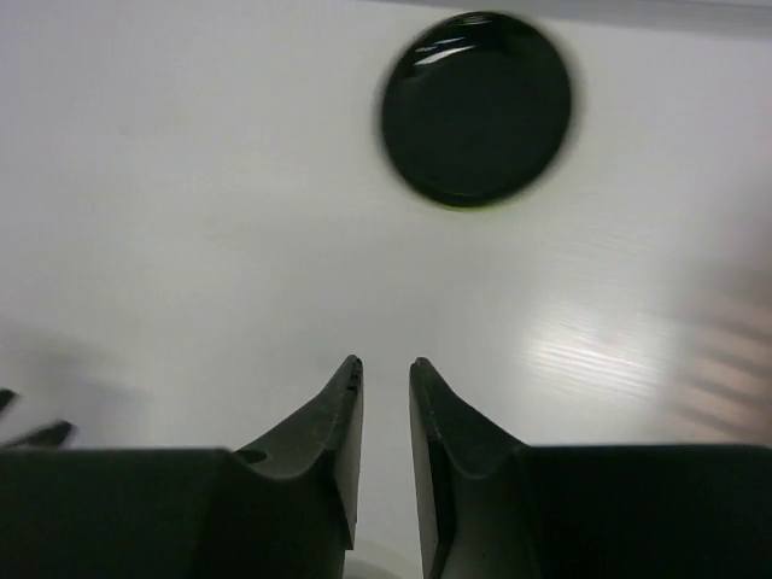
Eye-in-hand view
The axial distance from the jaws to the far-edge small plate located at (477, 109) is 9.8 inches.
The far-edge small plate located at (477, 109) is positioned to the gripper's right.
